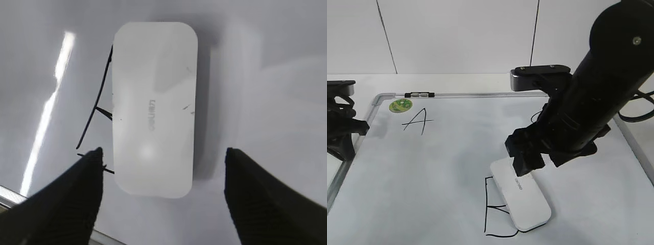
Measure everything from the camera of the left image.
Prompt: distance camera the eraser at (154, 108)
Use inches.
Response: 6.9

Prompt: Would you say the eraser at (154, 108) is wider than 1 inch? Yes or no?
Response: yes

